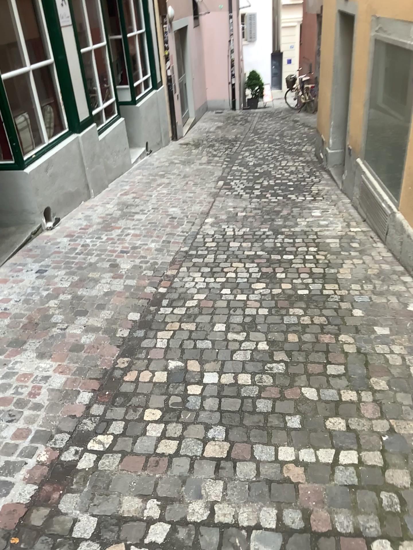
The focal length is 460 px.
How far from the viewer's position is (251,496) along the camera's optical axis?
5.89 feet

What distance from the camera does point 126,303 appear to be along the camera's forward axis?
329 centimetres

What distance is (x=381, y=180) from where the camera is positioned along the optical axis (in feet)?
14.0

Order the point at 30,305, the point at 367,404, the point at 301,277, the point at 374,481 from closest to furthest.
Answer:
the point at 374,481 < the point at 367,404 < the point at 30,305 < the point at 301,277

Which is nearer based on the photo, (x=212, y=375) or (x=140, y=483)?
(x=140, y=483)

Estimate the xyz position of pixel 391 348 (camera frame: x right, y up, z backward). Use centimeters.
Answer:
(107, -45, -263)

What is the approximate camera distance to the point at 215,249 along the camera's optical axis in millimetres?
4137

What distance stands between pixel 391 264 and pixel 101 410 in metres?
2.56

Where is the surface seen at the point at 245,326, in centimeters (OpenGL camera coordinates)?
(26, -37, -295)

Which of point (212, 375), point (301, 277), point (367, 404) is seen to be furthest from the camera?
point (301, 277)

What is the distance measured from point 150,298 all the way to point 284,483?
1.80 meters

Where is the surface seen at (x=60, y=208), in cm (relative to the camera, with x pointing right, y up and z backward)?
(-158, 66, -496)

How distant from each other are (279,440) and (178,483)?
487 millimetres

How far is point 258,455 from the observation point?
6.48 ft

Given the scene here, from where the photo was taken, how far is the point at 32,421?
7.28ft

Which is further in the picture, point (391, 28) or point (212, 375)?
point (391, 28)

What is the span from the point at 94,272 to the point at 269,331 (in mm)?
1590

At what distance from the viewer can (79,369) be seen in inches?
103

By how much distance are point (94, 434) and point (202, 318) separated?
1.15 metres

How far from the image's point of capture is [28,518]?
1.76m

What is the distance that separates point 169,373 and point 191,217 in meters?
2.54

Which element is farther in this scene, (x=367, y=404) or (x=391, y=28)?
(x=391, y=28)

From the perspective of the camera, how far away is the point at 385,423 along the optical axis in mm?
2104
